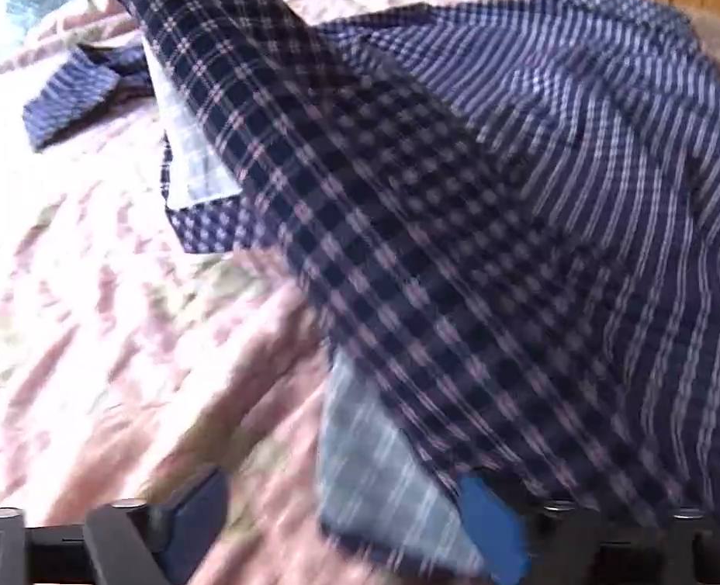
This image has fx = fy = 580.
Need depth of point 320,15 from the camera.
Approx. 627 millimetres
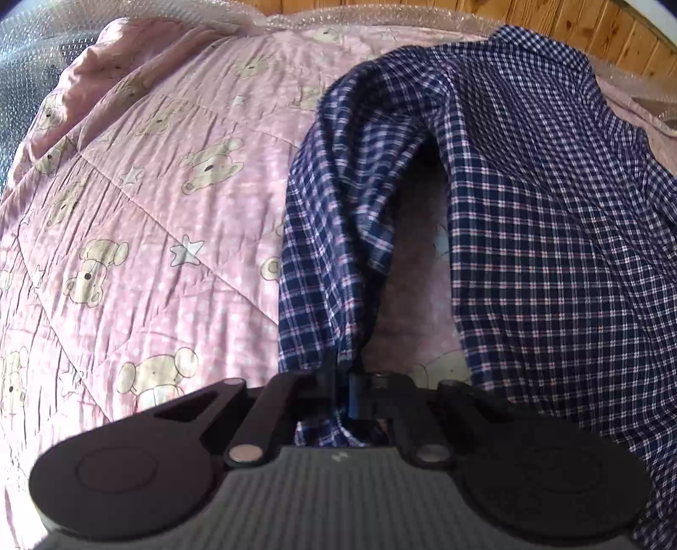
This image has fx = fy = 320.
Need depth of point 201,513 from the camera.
Approx. 42 millimetres
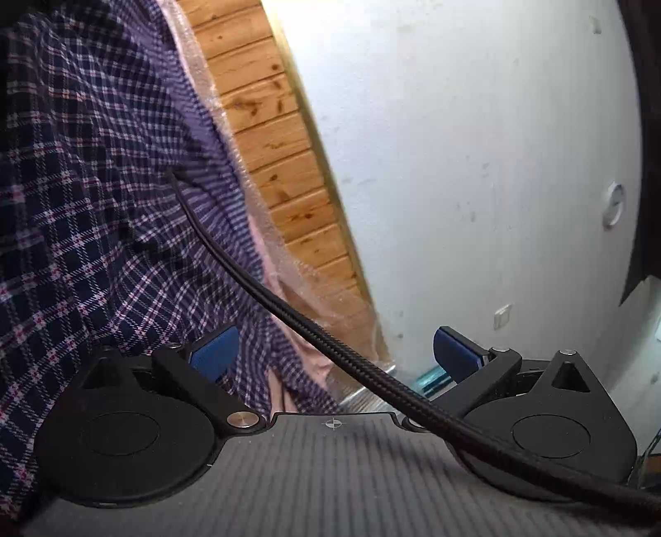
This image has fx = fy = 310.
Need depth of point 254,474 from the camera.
Approx. 46 millimetres
